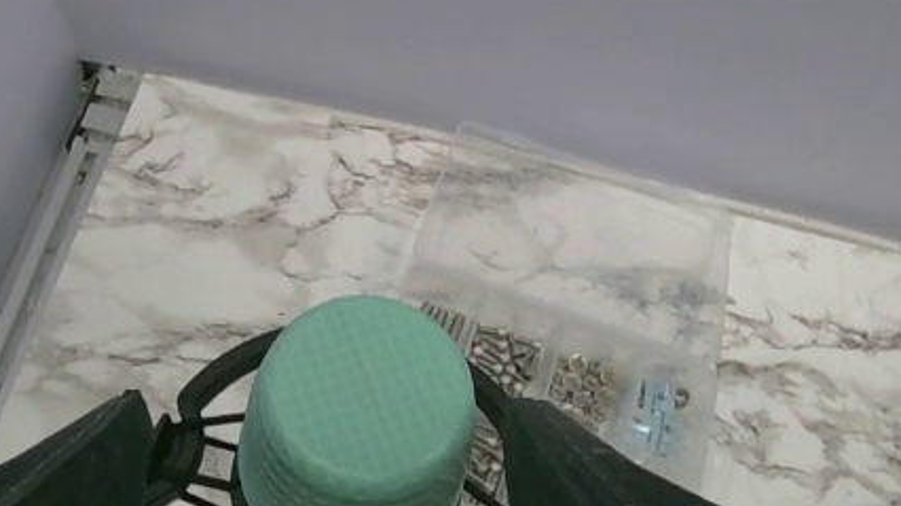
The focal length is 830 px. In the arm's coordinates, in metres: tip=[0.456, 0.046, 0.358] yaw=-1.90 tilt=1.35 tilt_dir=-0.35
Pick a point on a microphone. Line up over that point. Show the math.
Microphone: at (358, 418)
Where the gripper would land: (331, 421)
Error right in the picture ≈ 0.003 m
Error up in the picture ≈ -0.005 m
Picture right, in the arm's axes = (cos(yaw), sin(yaw)) = (cos(-1.90), sin(-1.90)) = (-0.323, -0.946)
Picture up, in the arm's axes = (-sin(yaw), cos(yaw)) = (0.946, -0.323)
Move = error right × picture right + error up × picture up = 0.003 × (-0.323, -0.946) + (-0.005) × (0.946, -0.323) = (-0.006, -0.001) m
New position = tip + move = (0.456, 0.046) + (-0.006, -0.001) = (0.450, 0.045) m
Length of the move = √((-0.006)² + (-0.001)²) = 0.006 m
Lined up to begin with (within 0.02 m)? 0.006 < 0.02, so yes
